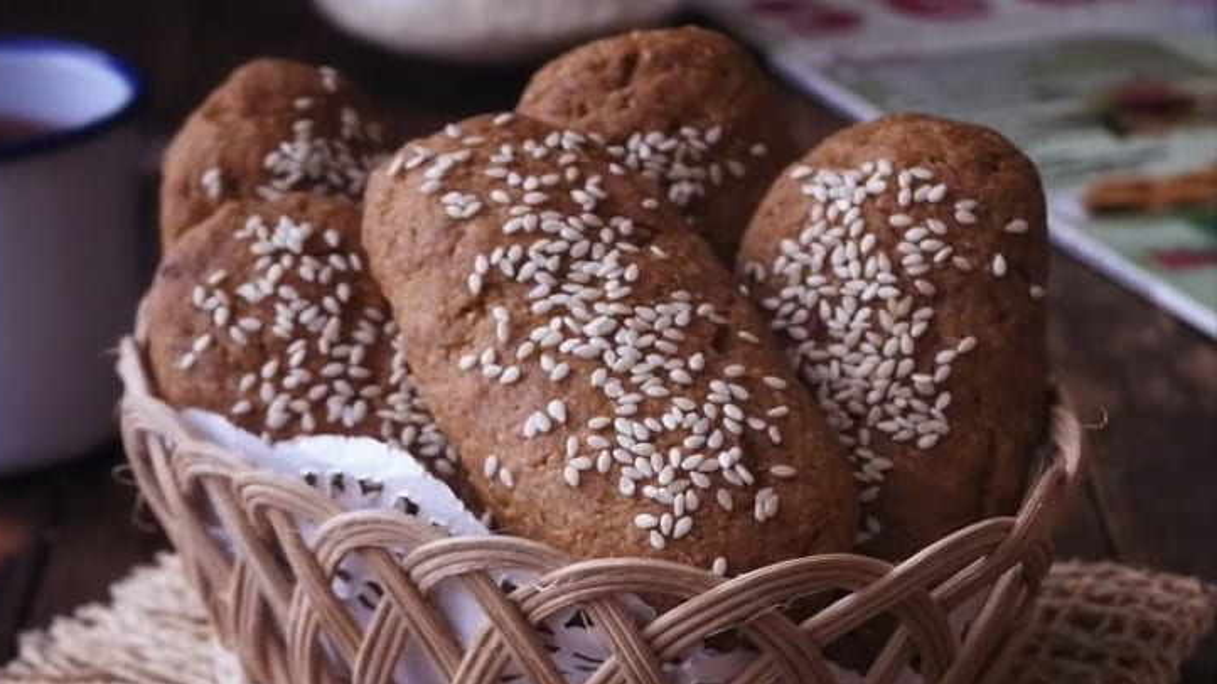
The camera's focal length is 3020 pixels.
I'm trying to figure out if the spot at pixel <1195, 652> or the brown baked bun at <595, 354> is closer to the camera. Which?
brown baked bun at <595, 354>
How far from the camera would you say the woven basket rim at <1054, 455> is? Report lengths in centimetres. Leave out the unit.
55.8
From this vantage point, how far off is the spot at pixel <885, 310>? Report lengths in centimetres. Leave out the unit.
56.2
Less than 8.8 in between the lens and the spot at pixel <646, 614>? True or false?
False.
